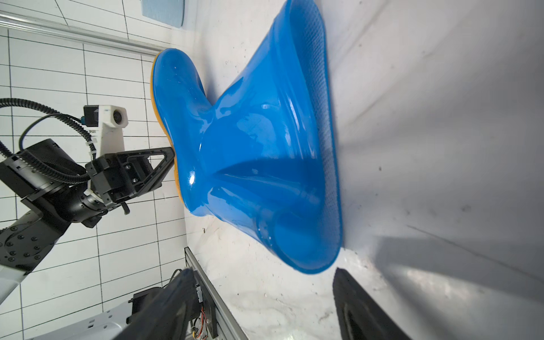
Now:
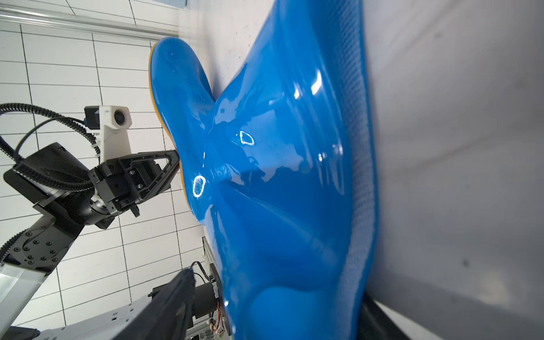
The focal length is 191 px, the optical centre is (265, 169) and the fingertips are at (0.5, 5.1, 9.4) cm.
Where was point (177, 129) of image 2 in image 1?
[175, 128]
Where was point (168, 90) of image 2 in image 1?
[169, 93]
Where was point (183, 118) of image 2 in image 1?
[181, 118]
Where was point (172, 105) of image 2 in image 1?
[172, 107]
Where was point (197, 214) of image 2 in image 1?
[190, 205]
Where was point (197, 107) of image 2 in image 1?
[196, 107]
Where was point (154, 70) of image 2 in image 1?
[156, 75]
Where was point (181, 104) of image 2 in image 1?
[181, 106]
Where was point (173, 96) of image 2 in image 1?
[173, 99]
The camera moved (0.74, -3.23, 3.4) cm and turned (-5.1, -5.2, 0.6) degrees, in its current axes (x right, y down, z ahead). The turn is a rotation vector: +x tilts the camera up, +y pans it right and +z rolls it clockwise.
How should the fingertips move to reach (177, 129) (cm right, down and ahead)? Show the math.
Same point in image 1: (175, 128)
Lens distortion: small
Corrected for the turn = (175, 128) rotated by (5.1, 5.2, -0.6) degrees = (193, 113)
Shift in x = 193 - 177 = 16 px
Pixels from centre = 193 - 265 = -72 px
Depth = (focal length * move right - pixels from centre * move ahead) / shift = (191 * 0.74 - (-72) * 3.4) / 16 = (141.34 - (-244.8)) / 16 = 386.14 / 16 = 24.1 cm
Right of the camera ≈ -11.1 cm
Down from the camera ≈ -4.7 cm
From the fingertips = (right, down, depth) - fingertips = (-11.1, -4.7, 24.1) - (0.5, 5.1, 9.4) = (-11.6, -9.8, 14.7) cm
Would closing now pinch that exact spot? no
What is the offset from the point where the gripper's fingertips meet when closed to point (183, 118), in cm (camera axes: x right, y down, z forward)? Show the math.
Same point in image 1: (181, 118)
Lens distortion: small
Corrected for the turn = (181, 118) rotated by (5.1, 5.2, -0.6) degrees = (198, 102)
Shift in y = 102 - 118 = -16 px
Pixels from centre = 102 - 169 = -67 px
Depth = (focal length * move down - pixels from centre * move ahead) / shift = (191 * (-3.23) - (-67) * 3.4) / (-16) = (-616.93 - (-227.8)) / (-16) = -389.13 / (-16) = 24.3 cm
Right of the camera ≈ -10.5 cm
Down from the camera ≈ -6.1 cm
From the fingertips = (right, down, depth) - fingertips = (-10.5, -6.1, 24.3) - (0.5, 5.1, 9.4) = (-11.0, -11.2, 14.9) cm
Would closing now pinch that exact spot? no
